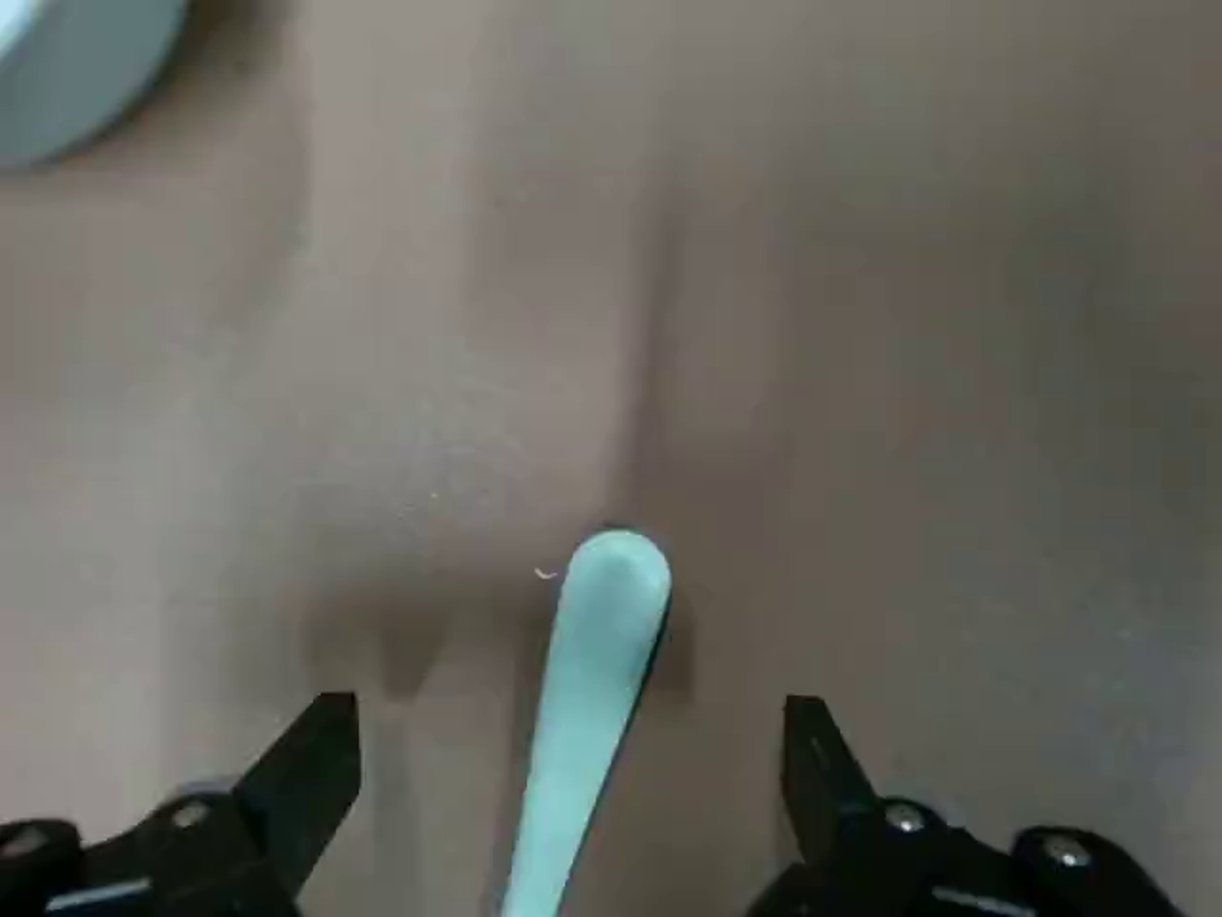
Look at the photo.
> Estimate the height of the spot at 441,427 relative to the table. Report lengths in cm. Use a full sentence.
The spot at 441,427 is 0.0 centimeters above the table.
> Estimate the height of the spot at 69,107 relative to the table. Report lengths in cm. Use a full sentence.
Measured up from the table, the spot at 69,107 is at 2.0 centimeters.
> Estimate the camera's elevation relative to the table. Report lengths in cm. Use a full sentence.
The camera is 15.3 centimeters above the table.
